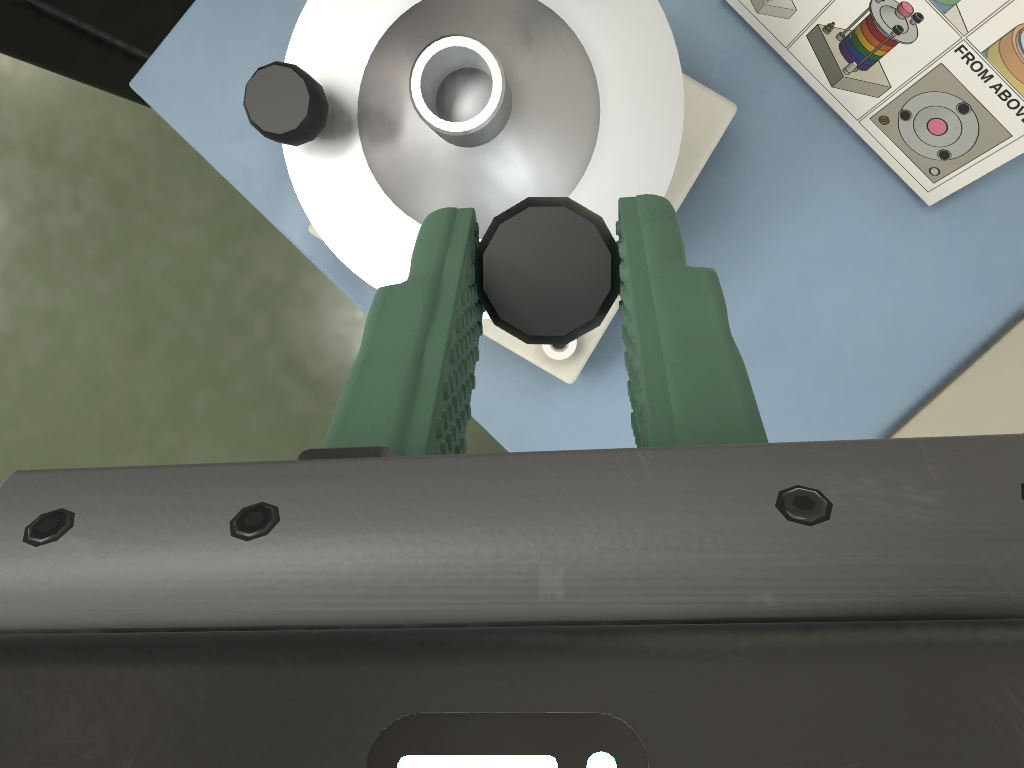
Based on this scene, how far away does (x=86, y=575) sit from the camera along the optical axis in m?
0.072

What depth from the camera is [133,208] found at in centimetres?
136.6

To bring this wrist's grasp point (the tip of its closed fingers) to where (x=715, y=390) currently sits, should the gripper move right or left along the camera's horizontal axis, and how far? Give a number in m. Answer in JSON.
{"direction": "right", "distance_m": 0.019}

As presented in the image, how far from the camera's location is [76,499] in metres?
0.080

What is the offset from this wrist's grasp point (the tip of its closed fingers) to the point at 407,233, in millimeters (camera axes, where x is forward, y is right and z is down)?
(160, -50, -33)

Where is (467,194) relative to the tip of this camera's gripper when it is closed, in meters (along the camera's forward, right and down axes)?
(0.143, -0.025, -0.045)

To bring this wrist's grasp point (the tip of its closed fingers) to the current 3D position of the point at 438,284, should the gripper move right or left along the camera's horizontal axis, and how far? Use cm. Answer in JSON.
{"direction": "left", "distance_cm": 2.0}

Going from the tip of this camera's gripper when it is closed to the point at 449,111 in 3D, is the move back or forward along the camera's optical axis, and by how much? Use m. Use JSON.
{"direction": "forward", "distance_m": 0.127}

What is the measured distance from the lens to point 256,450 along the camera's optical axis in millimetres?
1411

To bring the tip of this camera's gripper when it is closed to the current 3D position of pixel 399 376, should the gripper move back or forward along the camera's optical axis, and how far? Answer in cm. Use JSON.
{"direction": "back", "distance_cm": 4.9}

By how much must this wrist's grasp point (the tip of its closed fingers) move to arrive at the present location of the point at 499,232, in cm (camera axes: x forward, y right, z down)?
(-1.7, -1.0, 0.0)

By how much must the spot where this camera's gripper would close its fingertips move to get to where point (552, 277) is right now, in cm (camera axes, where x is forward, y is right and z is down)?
(-1.7, 0.0, 0.9)

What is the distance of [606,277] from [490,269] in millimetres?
21

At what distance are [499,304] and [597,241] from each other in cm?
2.1

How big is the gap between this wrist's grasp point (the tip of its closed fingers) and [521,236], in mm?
18

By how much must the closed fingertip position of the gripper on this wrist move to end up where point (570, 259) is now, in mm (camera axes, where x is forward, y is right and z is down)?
(-17, 3, 5)

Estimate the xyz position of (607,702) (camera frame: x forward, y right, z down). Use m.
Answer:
(0.057, 0.007, 0.023)

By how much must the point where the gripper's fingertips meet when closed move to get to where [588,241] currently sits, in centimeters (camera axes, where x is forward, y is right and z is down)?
(-1.8, 0.6, 0.2)

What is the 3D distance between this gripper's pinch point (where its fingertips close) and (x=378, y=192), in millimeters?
177

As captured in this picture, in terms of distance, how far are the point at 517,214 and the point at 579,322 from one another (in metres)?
0.023
